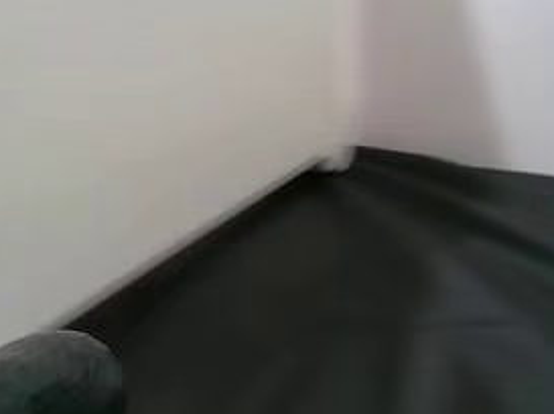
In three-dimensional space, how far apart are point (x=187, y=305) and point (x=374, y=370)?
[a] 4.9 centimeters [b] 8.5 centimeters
b

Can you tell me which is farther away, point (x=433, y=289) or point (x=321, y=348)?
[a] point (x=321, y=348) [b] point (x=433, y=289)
b

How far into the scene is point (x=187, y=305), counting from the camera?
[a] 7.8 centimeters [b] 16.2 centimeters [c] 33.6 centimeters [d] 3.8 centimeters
c

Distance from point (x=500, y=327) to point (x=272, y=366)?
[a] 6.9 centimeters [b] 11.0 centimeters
b

